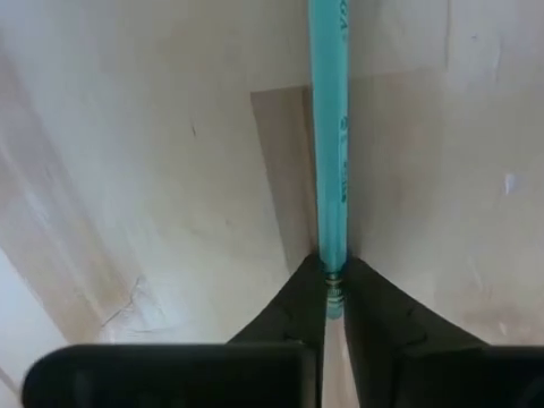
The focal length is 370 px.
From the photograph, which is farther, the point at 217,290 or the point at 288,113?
the point at 217,290

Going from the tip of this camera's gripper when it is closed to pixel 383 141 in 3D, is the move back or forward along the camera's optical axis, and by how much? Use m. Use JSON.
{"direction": "back", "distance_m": 0.023}

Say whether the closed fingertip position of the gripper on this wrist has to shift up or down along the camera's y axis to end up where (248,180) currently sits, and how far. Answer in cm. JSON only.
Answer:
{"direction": "up", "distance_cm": 2.5}

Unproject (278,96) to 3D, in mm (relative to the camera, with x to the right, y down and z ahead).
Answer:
(2, -24, 82)

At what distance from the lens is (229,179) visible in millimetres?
95

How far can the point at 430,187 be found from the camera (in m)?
0.089

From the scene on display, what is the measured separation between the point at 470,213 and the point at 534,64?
3.7 cm

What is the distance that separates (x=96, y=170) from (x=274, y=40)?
0.187ft

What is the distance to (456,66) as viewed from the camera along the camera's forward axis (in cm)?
7.4

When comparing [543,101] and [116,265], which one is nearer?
[543,101]

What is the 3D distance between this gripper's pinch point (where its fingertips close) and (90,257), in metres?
0.074

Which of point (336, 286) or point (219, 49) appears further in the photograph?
point (336, 286)

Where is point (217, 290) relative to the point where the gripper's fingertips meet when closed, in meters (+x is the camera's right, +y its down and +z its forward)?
(-0.035, 0.008, 0.008)

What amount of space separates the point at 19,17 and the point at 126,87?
2.4cm

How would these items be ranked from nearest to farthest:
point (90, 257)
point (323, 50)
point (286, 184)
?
point (323, 50), point (286, 184), point (90, 257)

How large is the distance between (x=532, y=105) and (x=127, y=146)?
95 millimetres

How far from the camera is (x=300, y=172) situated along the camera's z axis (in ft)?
0.300

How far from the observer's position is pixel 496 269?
10.0 centimetres

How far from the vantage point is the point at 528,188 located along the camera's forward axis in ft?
0.283

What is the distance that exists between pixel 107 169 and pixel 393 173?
0.240 ft

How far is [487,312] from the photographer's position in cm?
10.9

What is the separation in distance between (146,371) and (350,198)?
68 mm

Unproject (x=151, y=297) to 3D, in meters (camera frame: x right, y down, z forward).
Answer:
(-0.039, 0.030, 0.121)

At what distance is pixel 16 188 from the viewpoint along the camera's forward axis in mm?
105

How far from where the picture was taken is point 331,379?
5.18 inches

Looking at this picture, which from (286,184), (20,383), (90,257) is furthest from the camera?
(20,383)

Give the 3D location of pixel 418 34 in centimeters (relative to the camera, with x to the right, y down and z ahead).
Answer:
(3.0, -3.4, 7.2)
